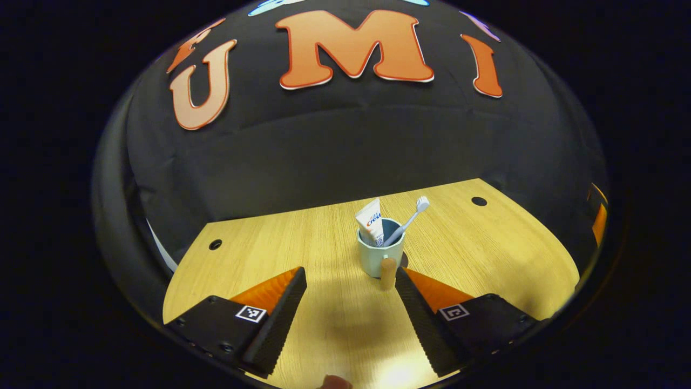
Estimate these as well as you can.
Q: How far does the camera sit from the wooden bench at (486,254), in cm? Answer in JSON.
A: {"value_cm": 26.6}
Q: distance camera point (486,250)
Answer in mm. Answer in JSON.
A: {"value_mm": 275}
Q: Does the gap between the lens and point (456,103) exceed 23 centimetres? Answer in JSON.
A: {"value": true}
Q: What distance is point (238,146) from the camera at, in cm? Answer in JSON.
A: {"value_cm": 35.5}
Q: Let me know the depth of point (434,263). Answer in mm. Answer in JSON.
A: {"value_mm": 288}
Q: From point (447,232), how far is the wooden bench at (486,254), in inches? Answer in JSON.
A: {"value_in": 4.8}
